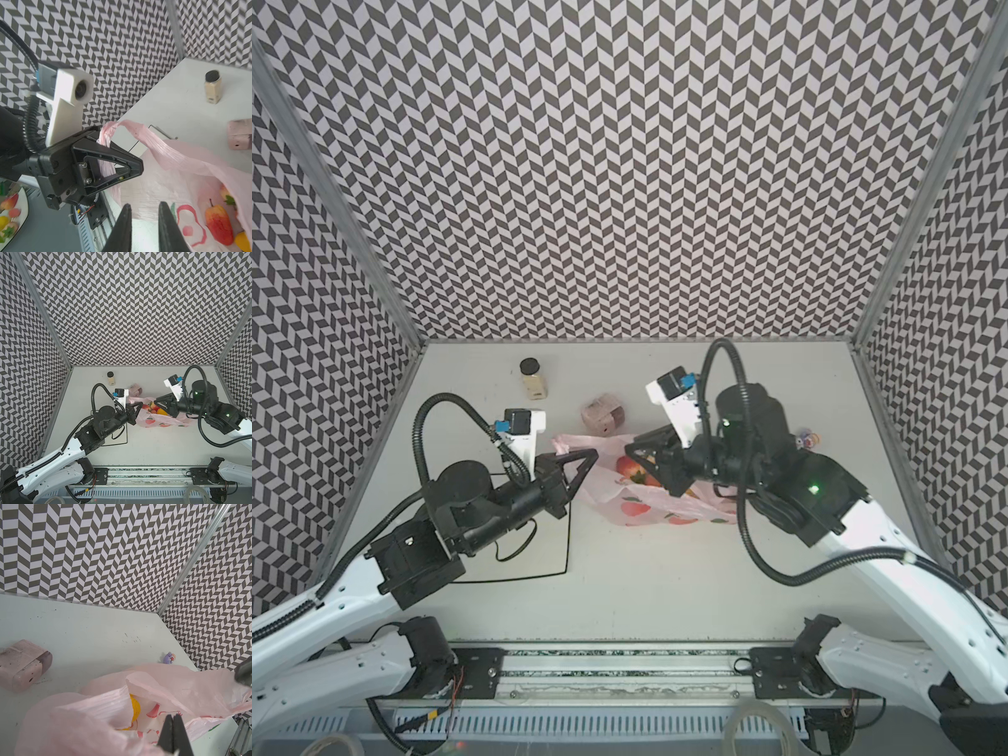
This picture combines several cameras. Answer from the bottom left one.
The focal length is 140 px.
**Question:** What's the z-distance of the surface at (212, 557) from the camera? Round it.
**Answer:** 64 cm

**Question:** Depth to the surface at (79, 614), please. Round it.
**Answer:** 58 cm

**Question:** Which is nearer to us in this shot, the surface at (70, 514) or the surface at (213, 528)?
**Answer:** The surface at (70, 514)

